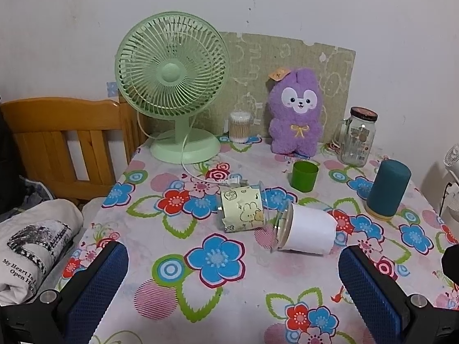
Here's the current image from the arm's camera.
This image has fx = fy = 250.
If the mint-green desk fan tows the purple plush bunny behind it, which way is the pair heading in the image, right or left? Left.
Coming at the green cup from the same side as the mint-green desk fan: is that the right or left in the camera image? Left.
If the robot turned its wrist camera as little as possible so that the green cup just slipped out of view, would it turn left or right? Left.
